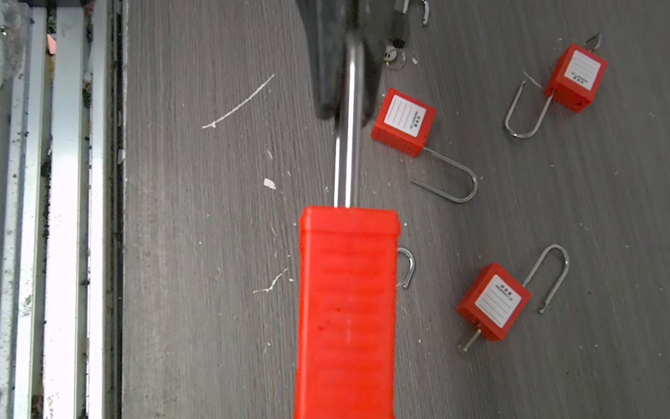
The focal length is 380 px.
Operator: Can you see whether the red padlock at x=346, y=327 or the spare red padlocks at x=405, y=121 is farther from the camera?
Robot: the spare red padlocks
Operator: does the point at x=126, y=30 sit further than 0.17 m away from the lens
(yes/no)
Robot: yes
